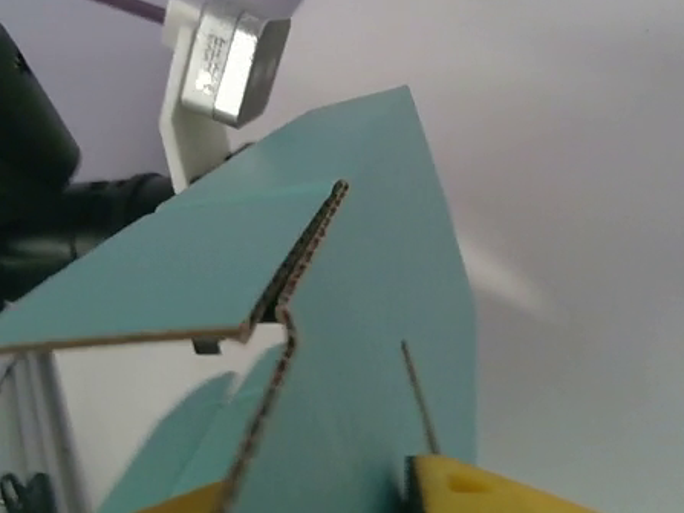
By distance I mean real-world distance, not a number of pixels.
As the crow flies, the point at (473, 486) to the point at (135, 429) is 0.484 meters.
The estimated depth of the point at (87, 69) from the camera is 0.628 meters.
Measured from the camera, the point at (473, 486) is 0.079 meters away.
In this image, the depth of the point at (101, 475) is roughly 0.512 meters.
